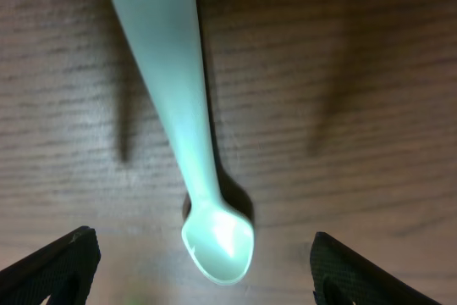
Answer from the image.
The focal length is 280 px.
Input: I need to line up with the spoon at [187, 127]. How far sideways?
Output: 4 millimetres to the left
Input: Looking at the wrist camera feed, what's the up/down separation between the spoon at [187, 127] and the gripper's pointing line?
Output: 40 millimetres up
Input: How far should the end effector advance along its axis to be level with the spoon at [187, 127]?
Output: 15 millimetres
